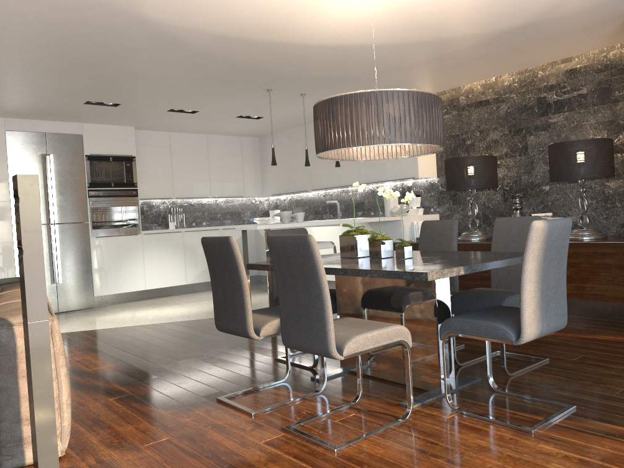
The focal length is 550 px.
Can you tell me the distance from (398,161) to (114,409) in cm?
473

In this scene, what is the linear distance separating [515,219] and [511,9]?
62.5 inches

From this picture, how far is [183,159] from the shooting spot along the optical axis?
8826 millimetres

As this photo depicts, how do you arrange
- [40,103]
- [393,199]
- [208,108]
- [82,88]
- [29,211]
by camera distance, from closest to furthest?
[29,211], [393,199], [82,88], [40,103], [208,108]

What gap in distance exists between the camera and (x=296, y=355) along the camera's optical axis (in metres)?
4.20

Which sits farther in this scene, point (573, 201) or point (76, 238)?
point (76, 238)

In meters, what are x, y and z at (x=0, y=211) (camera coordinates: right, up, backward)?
(-3.79, 0.29, -7.17)

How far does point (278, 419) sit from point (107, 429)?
89 cm

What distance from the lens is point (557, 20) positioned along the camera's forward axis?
4155mm

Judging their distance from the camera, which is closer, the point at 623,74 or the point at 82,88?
the point at 623,74

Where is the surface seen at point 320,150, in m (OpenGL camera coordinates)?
(0.05, 0.49, -3.23)

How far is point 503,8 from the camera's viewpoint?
12.8 ft

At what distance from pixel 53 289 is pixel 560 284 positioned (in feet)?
22.0

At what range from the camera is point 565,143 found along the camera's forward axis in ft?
16.0

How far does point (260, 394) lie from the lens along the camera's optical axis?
10.9ft

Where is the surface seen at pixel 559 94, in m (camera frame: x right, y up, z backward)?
(2.60, 1.47, -5.51)

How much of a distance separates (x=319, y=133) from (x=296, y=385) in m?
1.56

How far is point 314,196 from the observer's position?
900 centimetres

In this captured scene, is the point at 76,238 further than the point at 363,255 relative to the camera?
Yes

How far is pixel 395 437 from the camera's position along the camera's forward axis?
250 cm

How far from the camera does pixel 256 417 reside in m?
2.94

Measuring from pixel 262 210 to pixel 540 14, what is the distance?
22.0 feet

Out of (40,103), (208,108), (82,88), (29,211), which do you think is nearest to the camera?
(29,211)
